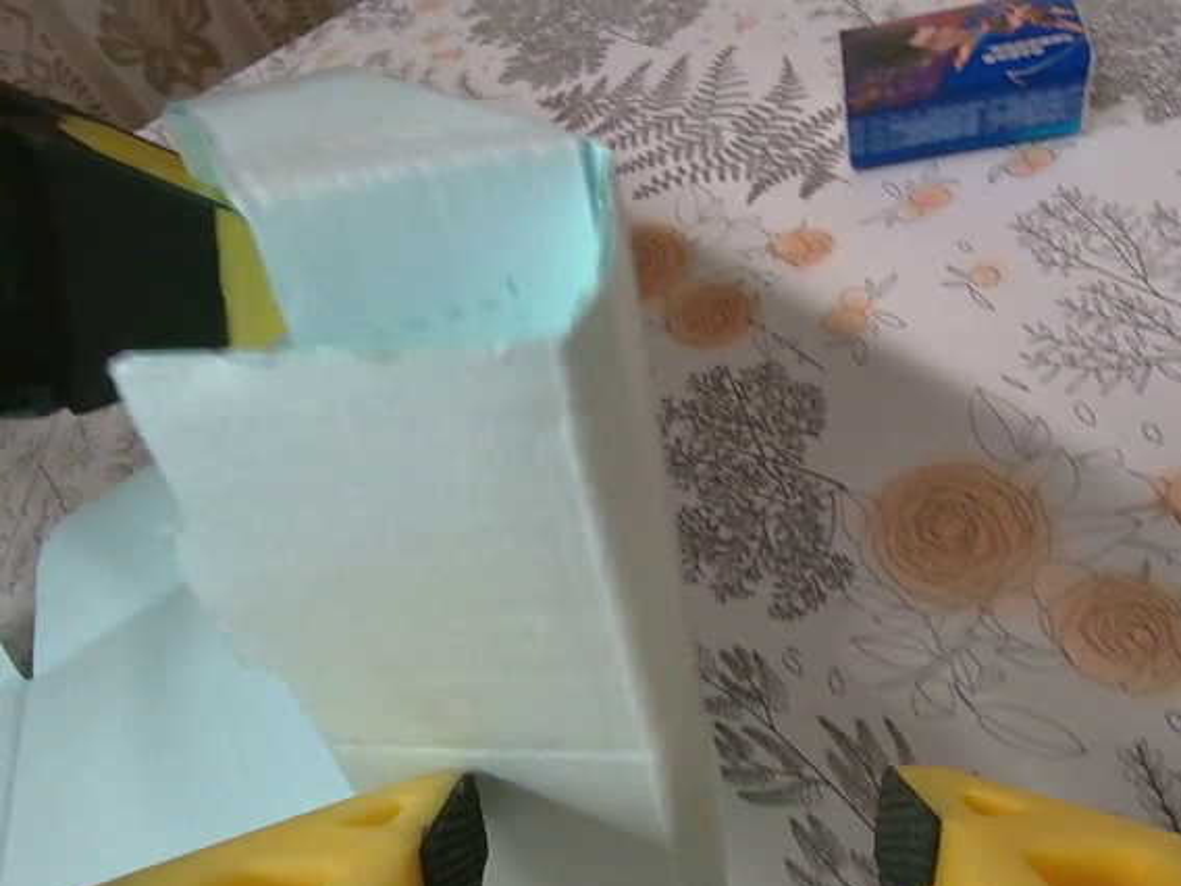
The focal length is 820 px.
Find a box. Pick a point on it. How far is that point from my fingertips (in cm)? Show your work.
Where the fingertips would meet: at (681, 808), depth ~ 9.3 cm
Box: at (986, 73), depth ~ 24.8 cm
Ahead = object depth - fingertip depth = 24.8 - 9.3 = 15.5 cm
Right of the fingertips ~ 9.6 cm
Down from the fingertips ~ -16.7 cm
Total distance = sqrt(ahead**2 + right**2 + down**2) = sqrt(15.5**2 + 9.6**2 + (-16.7)**2) = 24.7 cm
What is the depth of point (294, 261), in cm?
8.3
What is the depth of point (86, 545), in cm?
25.5
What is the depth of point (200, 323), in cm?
18.6
